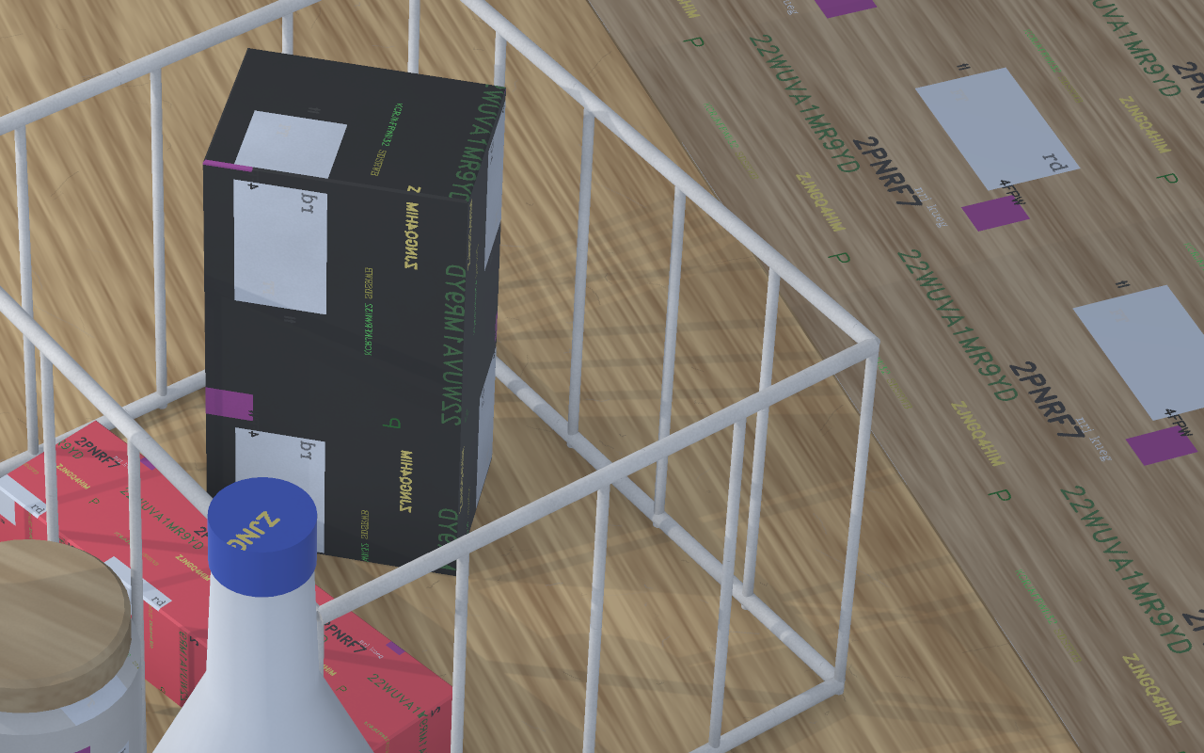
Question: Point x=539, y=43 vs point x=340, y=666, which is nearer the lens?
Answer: point x=340, y=666

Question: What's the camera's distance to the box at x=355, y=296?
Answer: 1.77m

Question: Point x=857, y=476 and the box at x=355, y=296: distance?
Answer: 0.18m

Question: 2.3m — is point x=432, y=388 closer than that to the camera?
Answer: yes

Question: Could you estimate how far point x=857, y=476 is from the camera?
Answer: 1.74m

